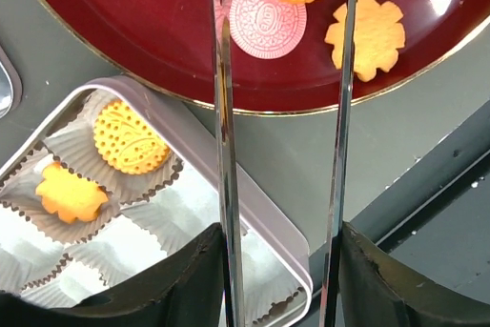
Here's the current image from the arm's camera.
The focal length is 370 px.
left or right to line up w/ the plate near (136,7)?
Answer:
Left
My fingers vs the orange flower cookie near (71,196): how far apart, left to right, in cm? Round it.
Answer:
14 centimeters left
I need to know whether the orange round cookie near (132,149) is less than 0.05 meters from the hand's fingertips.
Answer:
No
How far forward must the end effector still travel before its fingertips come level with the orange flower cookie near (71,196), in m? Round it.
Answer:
Around 0.07 meters
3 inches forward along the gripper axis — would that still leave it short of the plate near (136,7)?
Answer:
Yes
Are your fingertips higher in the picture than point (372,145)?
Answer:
No
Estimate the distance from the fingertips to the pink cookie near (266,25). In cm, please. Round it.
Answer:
Around 12 centimeters
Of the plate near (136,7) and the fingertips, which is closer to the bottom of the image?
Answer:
The fingertips
